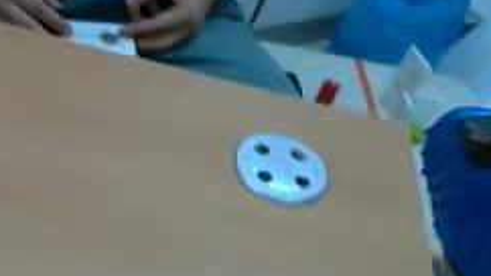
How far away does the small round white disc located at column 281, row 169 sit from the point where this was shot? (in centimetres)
60.8
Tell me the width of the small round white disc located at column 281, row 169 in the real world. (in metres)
0.073
